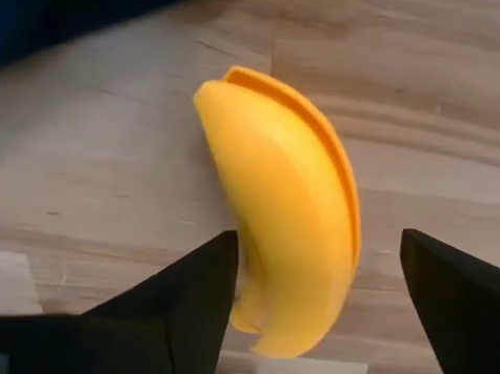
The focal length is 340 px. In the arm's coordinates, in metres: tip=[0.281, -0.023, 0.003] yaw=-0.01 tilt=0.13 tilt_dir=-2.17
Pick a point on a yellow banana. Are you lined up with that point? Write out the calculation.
Yellow banana: at (285, 227)
Where the gripper would land: (324, 244)
Error right in the picture ≈ -0.011 m
Error up in the picture ≈ 0.012 m
Picture right, in the arm's axes = (cos(yaw), sin(yaw)) = (cos(-0.01), sin(-0.01)) = (1.000, -0.010)
Picture up, in the arm's axes = (-sin(yaw), cos(yaw)) = (0.010, 1.000)
Move = error right * picture right + error up * picture up = -0.011 * (1.000, -0.010) + 0.012 * (0.010, 1.000) = (-0.011, 0.012) m
New position = tip + move = (0.281, -0.023) + (-0.011, 0.012) = (0.270, -0.011) m
Length of the move = sqrt((-0.011)^2 + 0.012^2) = 0.016 m
Lined up (within 0.02 m)? 0.016 < 0.02, so yes
